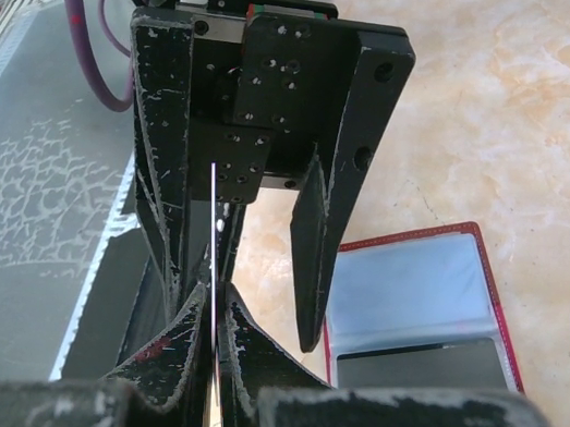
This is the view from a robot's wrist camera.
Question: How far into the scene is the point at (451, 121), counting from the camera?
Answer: roughly 0.369m

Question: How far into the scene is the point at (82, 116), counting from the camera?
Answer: roughly 0.548m

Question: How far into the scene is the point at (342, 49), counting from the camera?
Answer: roughly 0.178m

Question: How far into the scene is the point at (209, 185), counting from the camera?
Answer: roughly 0.213m

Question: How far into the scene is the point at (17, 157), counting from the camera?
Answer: roughly 0.550m

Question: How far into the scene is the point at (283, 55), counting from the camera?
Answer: roughly 0.176m

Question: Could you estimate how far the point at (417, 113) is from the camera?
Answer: roughly 0.383m

